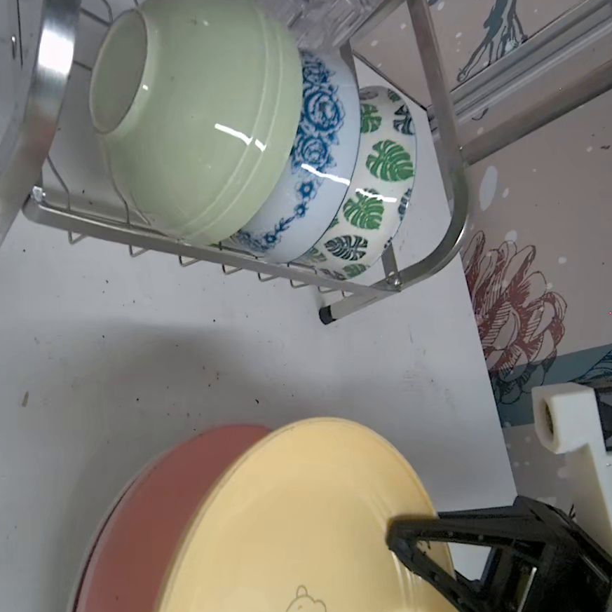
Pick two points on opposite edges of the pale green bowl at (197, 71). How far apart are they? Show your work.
Actual span ≈ 9.7 cm
Edges: (92, 80), (293, 142)
Span in the image = √((293 − 92)² + (142 − 80)²) = 210 px
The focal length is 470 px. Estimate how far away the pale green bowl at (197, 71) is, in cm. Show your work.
Depth = focal length × actual span ÷ span in the image = 470 × 9.7 ÷ 210 = 21.7 cm
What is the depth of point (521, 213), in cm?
74.5
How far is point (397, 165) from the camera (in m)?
0.28
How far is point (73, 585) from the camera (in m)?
0.25
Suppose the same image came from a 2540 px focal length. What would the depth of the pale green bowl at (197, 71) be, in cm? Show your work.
Depth = focal length × actual span ÷ span in the image = 2540 × 9.7 ÷ 210 = 117.3 cm
